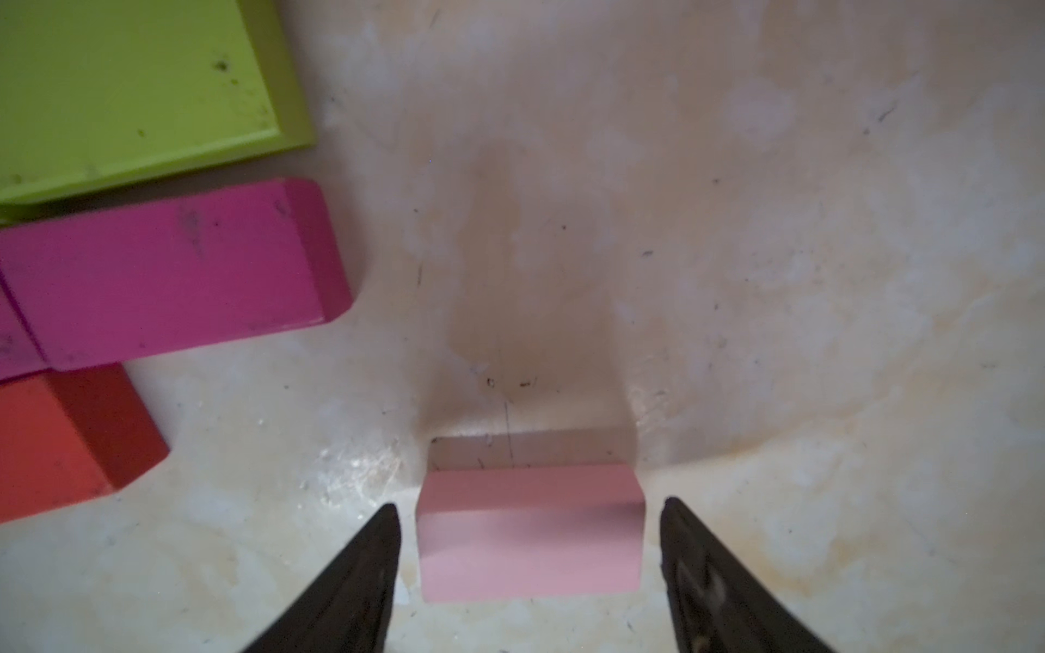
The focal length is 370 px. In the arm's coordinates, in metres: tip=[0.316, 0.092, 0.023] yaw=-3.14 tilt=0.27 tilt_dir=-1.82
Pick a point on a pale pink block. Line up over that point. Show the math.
Pale pink block: at (539, 531)
Going straight down, the gripper lands at: (526, 530)
Gap right in the image ~ 0.003 m
Gap up in the image ~ 0.000 m
Image right, in the arm's axes = (cos(yaw), sin(yaw)) = (cos(-3.14), sin(-3.14)) = (-1.000, -0.002)
Image up, in the arm's axes = (-sin(yaw), cos(yaw)) = (0.002, -1.000)
Move = gap right * image right + gap up * image up = 0.003 * (-1.000, -0.002) + 0.000 * (0.002, -1.000) = (-0.003, 0.000) m
Target = tip + move = (0.316, 0.092) + (-0.003, 0.000) = (0.313, 0.092) m
Length of the move = sqrt((-0.003)**2 + 0.000**2) = 0.003 m
Lined up before moving (within 0.02 m)? 0.003 < 0.02, so yes
